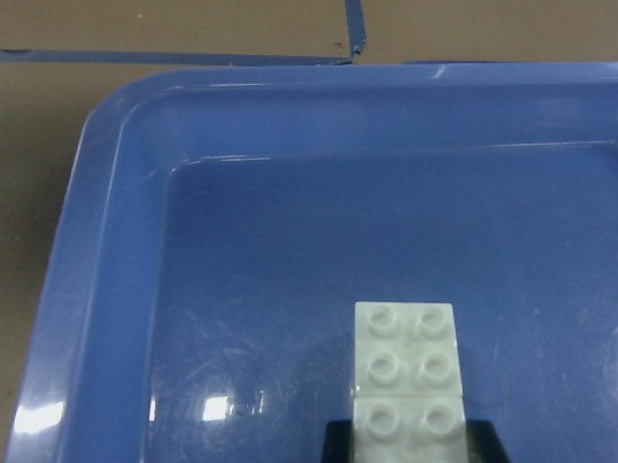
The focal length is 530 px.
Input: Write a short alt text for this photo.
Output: A pale studded building brick held by a dark gripper over a shiny blue tray.
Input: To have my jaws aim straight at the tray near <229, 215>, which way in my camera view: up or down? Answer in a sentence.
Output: Judging by the wrist camera, the tool tip reaches alignment with the tray near <229, 215> by moving up.
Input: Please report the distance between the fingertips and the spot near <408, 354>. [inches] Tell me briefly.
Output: Distance from the fingertips to the spot near <408, 354>: 1.2 inches.
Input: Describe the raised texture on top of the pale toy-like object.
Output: Round studs with hollow centres
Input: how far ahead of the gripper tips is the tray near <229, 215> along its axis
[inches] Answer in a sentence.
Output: The approach depth from the fingertips to the tray near <229, 215> is about 2.4 inches.
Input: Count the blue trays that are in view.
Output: There is one blue tray.
